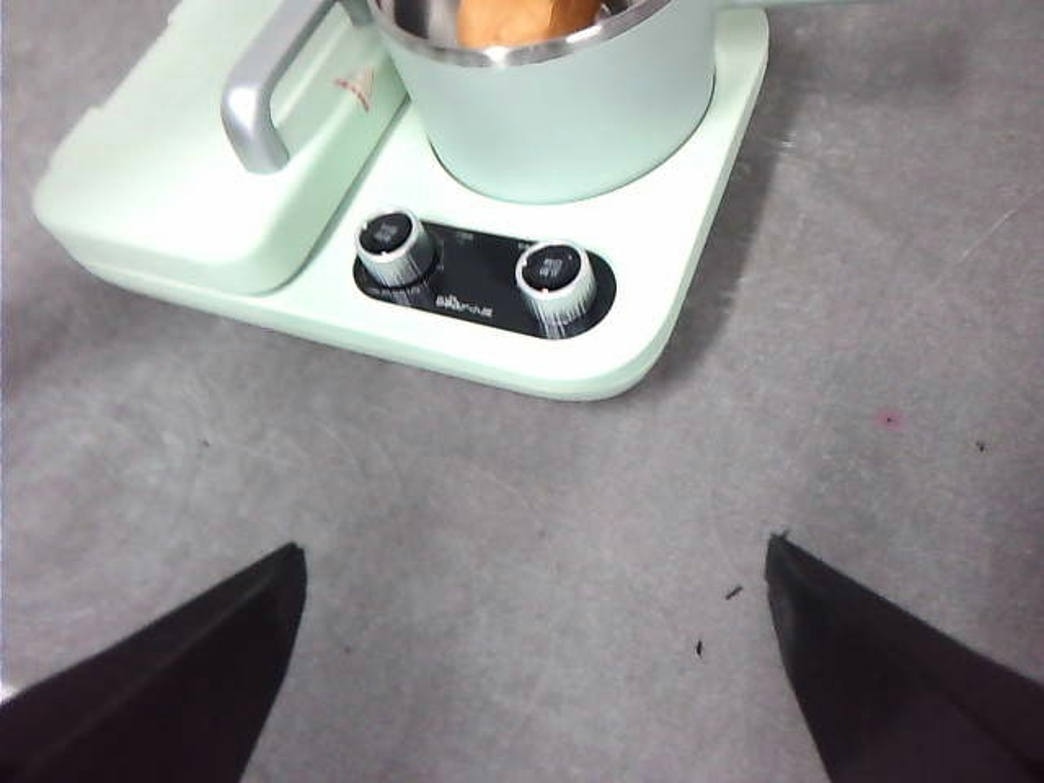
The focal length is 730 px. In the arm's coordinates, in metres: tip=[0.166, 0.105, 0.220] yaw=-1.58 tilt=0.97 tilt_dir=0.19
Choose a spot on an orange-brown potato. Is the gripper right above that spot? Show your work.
Orange-brown potato: at (477, 33)
Going straight down, the gripper lands at: (677, 738)
Offset right in the image ≈ -0.043 m
Offset up in the image ≈ 0.257 m
Image right, in the arm's axes = (cos(yaw), sin(yaw)) = (cos(-1.58), sin(-1.58)) = (-0.009, -1.000)
Image up, in the arm's axes = (-sin(yaw), cos(yaw)) = (1.000, -0.009)
Move = offset right × image right + offset up × image up = -0.043 × (-0.009, -1.000) + 0.257 × (1.000, -0.009) = (0.257, 0.041) m
Target = tip + move = (0.166, 0.105) + (0.257, 0.041) = (0.423, 0.146) m
Distance to move = √(0.257² + 0.041²) = 0.260 m
Lined up (within 0.02 m)? 0.260 ≥ 0.02, so no
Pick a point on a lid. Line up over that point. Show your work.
Lid: at (147, 191)
Going straight down, the gripper lands at: (677, 738)
Offset right in the image ≈ -0.231 m
Offset up in the image ≈ 0.246 m
Image right, in the arm's axes = (cos(yaw), sin(yaw)) = (cos(-1.58), sin(-1.58)) = (-0.009, -1.000)
Image up, in the arm's axes = (-sin(yaw), cos(yaw)) = (1.000, -0.009)
Move = offset right × image right + offset up × image up = -0.231 × (-0.009, -1.000) + 0.246 × (1.000, -0.009) = (0.248, 0.229) m
Target = tip + move = (0.166, 0.105) + (0.248, 0.229) = (0.414, 0.334) m
Distance to move = √(0.248² + 0.229²) = 0.338 m
Lined up before the move (within 0.02 m)? 0.338 ≥ 0.02, so no
